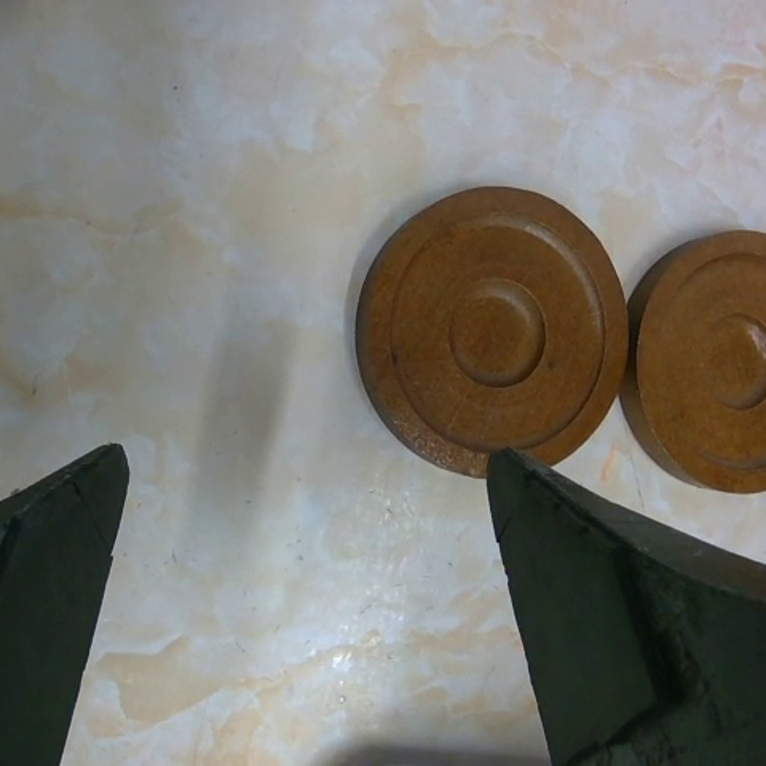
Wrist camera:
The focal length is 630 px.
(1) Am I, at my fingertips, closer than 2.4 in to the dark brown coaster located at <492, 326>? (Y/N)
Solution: N
